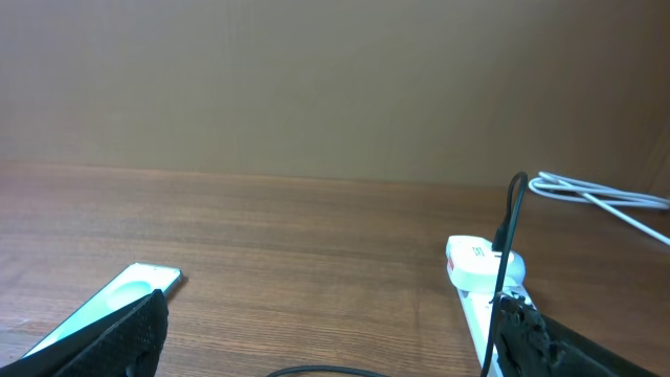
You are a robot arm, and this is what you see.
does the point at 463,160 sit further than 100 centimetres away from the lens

no

